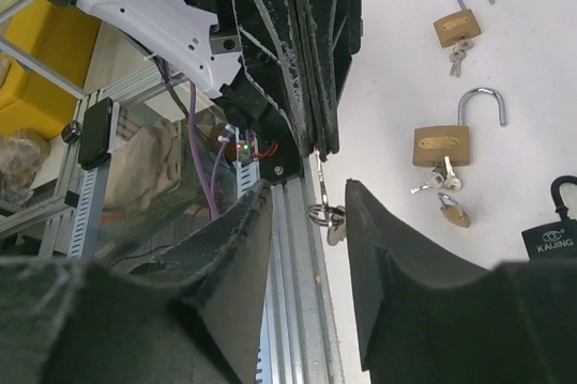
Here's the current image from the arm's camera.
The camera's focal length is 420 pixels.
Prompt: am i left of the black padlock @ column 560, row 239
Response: Yes

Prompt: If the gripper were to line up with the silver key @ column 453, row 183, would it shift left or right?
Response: Right

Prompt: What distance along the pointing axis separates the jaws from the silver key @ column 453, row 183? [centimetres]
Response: 19.2 cm

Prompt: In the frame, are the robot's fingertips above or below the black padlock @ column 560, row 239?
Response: Above

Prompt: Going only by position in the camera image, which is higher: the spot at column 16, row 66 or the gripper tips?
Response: The spot at column 16, row 66

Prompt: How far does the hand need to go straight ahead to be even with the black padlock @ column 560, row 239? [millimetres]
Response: 98 mm

